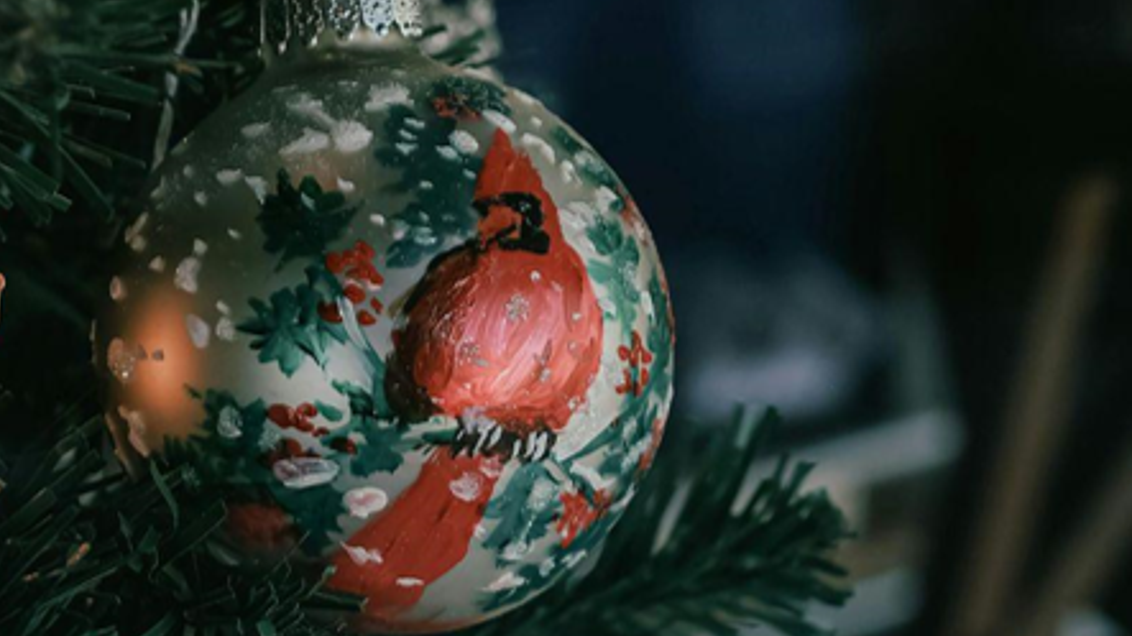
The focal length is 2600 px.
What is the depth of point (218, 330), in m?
0.339
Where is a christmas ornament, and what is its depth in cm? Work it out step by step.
Pixel: (392, 318)
Edges: (264, 1), (514, 604)
Size in pixels = sqrt((514 - 264)**2 + (604 - 1)**2) = 653 px
Real size ~ 8.6 cm
Depth = focal length * real size / size in pixels = 2600 * 8.6 / 653 = 34.2 cm
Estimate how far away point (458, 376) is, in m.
0.332
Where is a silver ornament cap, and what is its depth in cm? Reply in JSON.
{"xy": [341, 6], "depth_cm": 36.3}
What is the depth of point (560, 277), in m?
0.341
